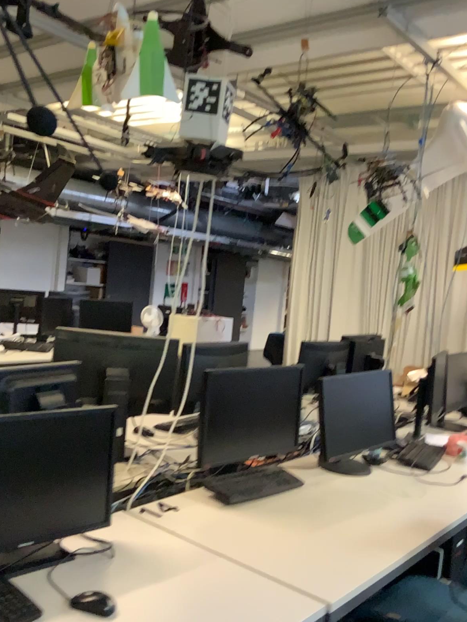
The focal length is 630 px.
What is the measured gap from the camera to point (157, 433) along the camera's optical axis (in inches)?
117

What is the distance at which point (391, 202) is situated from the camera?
410cm

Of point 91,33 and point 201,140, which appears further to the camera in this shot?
point 201,140

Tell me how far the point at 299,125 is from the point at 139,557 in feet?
5.26

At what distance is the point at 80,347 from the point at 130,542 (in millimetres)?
1040

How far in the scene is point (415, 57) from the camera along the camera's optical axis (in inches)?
127

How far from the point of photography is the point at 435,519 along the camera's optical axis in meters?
2.33

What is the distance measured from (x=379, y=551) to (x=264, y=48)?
2.66m

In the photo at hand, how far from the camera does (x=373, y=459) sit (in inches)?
119

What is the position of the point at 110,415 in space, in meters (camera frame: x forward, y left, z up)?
(1.96, 0.38, -0.32)

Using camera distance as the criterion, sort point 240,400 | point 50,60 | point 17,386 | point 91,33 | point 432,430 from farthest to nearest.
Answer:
point 50,60
point 432,430
point 240,400
point 17,386
point 91,33

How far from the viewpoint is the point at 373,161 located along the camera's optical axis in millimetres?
2989

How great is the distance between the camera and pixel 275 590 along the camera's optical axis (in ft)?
5.54

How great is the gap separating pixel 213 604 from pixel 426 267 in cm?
363

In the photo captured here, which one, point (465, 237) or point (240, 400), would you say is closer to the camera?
point (240, 400)

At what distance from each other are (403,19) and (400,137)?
1.78ft

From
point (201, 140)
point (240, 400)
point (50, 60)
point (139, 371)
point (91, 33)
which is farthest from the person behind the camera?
point (50, 60)

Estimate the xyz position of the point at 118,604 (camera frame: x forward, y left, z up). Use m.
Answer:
(1.53, 0.28, -0.71)

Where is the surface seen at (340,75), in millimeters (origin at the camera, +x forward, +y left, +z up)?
(4467, -764, 1679)

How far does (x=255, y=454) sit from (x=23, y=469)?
1052 mm

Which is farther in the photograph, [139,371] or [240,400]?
[139,371]

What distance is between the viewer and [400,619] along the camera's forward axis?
219 centimetres

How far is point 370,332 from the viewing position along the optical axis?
4.42 m
